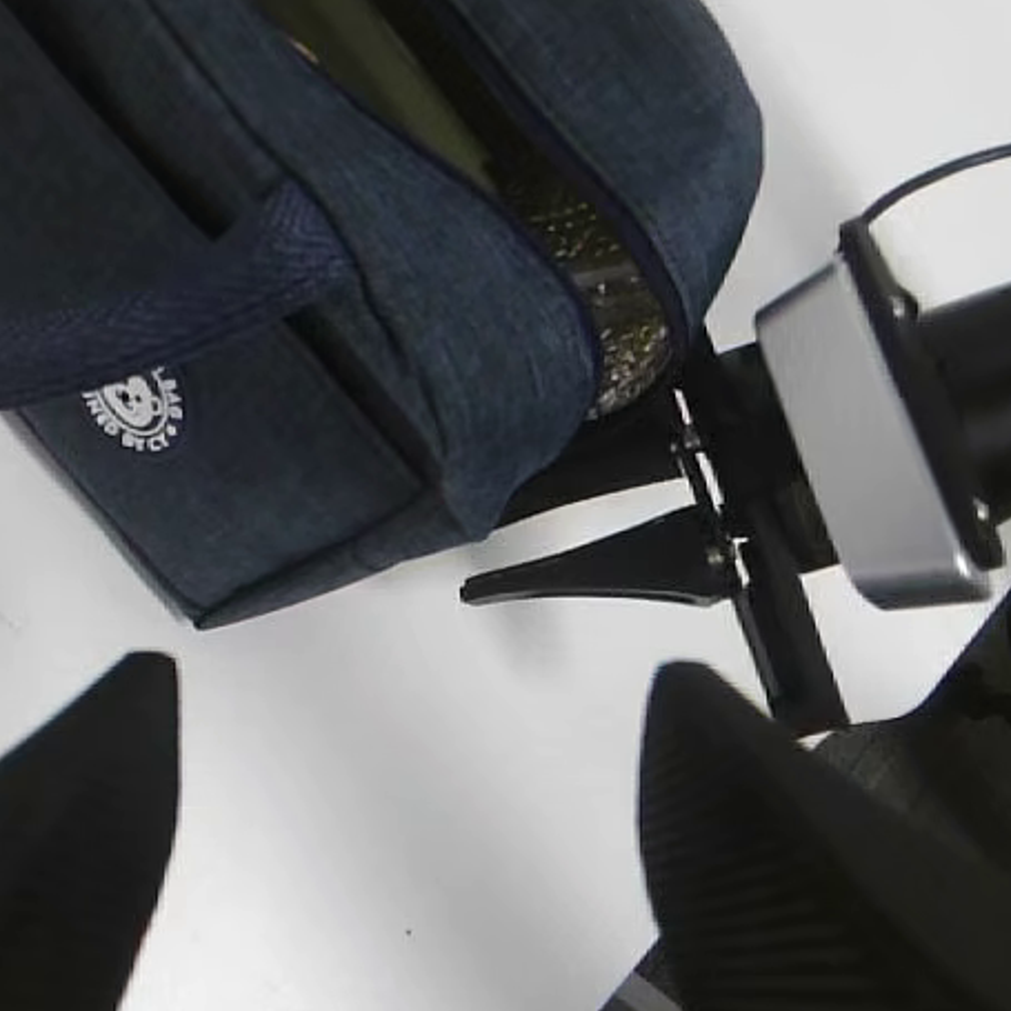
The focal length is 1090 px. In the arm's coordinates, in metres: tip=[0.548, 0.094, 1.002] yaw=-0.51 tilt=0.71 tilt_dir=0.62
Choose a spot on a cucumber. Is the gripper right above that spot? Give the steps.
Cucumber: at (356, 49)
Spot straight below the gripper: (134, 760)
Offset right in the picture ≈ 0.034 m
Offset up in the picture ≈ 0.192 m
Picture right, in the arm's axes = (cos(yaw), sin(yaw)) = (cos(-0.51), sin(-0.51)) = (0.873, -0.488)
Picture up, in the arm's axes = (-sin(yaw), cos(yaw)) = (0.488, 0.873)
Move = offset right × picture right + offset up × picture up = 0.034 × (0.873, -0.488) + 0.192 × (0.488, 0.873) = (0.123, 0.151) m
Target = tip + move = (0.548, 0.094) + (0.123, 0.151) = (0.671, 0.245) m
Distance to move = √(0.123² + 0.151²) = 0.195 m
Lined up (within 0.02 m)? 0.195 ≥ 0.02, so no
